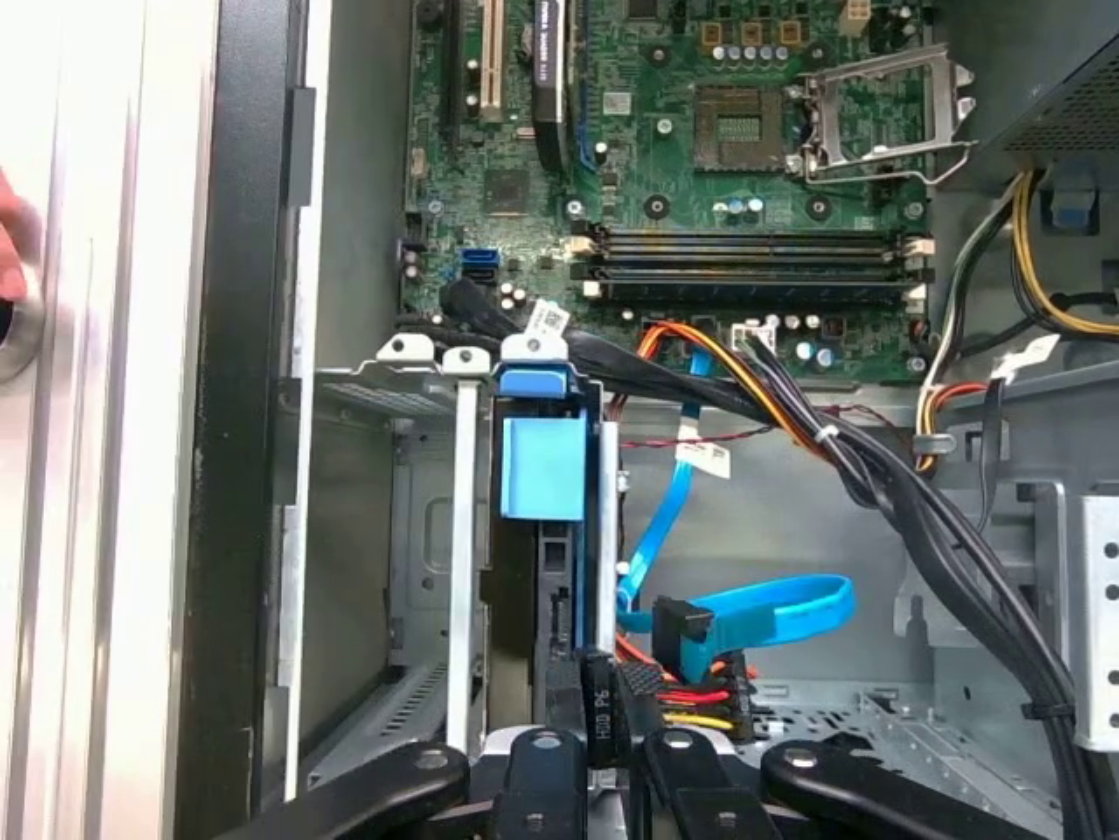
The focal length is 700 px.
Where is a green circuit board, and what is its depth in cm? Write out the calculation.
Pixel: (654, 86)
Edge pixels: (410, 170), (924, 195)
Size in pixels = sqrt((924 - 410)**2 + (195 - 170)**2) = 515 px
Actual size ~ 23.9 cm
Distance from the camera = focal length * actual size / size in pixels = 700 * 23.9 / 515 = 32.5 cm
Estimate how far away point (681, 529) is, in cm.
33.3
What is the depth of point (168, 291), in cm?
35.7
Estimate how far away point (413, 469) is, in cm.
33.6
